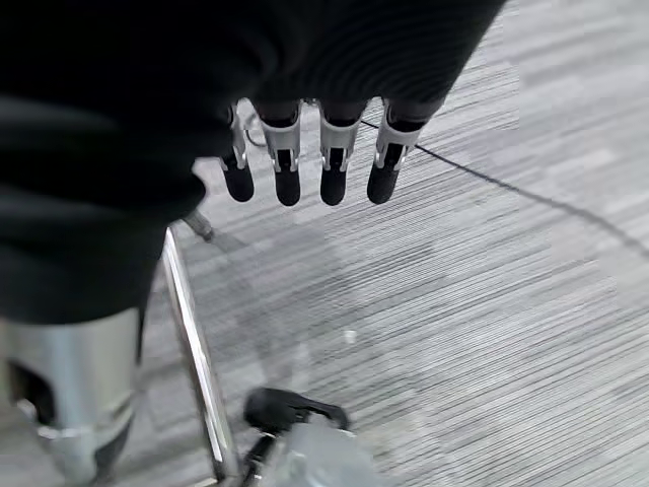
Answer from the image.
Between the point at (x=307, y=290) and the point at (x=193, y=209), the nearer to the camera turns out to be the point at (x=193, y=209).
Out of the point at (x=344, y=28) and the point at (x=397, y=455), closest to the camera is the point at (x=344, y=28).
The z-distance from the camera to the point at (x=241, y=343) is 61 cm.
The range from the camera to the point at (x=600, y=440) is 56 cm.
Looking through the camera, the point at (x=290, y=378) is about 59 cm away.
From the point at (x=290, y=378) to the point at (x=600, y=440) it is 57 cm.
